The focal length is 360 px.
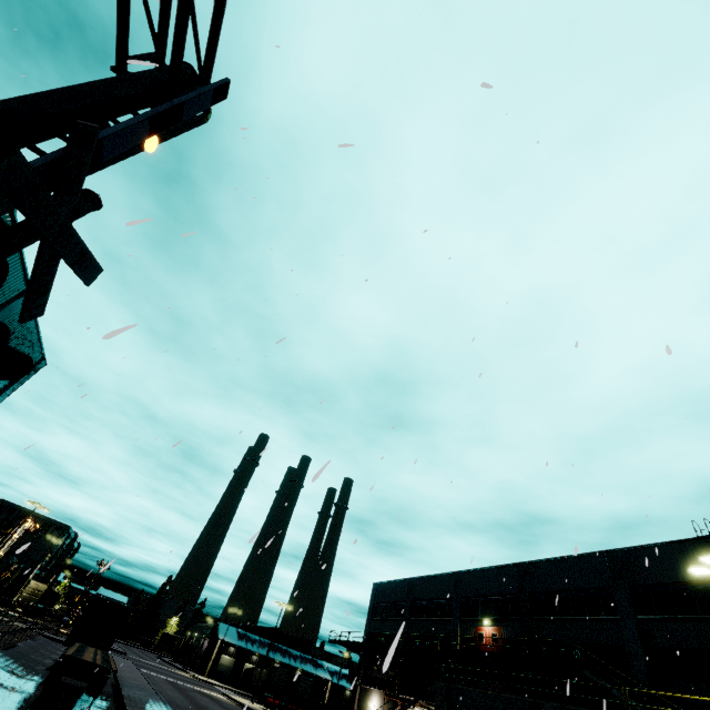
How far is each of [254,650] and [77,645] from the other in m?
62.2

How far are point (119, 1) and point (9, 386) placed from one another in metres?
30.1

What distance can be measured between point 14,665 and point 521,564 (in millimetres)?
34889

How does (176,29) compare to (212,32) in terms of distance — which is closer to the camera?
(176,29)

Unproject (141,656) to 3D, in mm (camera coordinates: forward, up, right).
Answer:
(65312, -55414, -39290)

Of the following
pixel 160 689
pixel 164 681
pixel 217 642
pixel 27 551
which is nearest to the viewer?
pixel 160 689

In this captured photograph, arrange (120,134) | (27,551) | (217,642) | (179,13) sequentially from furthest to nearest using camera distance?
(27,551) → (217,642) → (179,13) → (120,134)

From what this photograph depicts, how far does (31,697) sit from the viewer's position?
1423 cm

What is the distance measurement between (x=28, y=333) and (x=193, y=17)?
90.3ft

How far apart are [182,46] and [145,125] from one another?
7.52 ft

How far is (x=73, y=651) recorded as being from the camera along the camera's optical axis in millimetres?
15148

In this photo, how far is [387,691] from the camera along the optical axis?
115 ft

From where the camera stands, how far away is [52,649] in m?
31.0

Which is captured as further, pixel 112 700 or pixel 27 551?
pixel 27 551

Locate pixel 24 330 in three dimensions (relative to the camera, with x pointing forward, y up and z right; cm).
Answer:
(2330, 164, -2166)

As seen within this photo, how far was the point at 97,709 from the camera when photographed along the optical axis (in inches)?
636

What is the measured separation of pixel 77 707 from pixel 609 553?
32.3m

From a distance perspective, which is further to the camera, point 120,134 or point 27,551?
point 27,551

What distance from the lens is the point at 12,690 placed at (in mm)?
14227

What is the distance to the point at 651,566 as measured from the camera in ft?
77.0

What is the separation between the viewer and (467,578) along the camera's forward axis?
35.6 meters

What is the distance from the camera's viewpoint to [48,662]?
23.9 metres

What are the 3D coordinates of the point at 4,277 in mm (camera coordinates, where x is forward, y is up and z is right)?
(2303, 500, -2270)
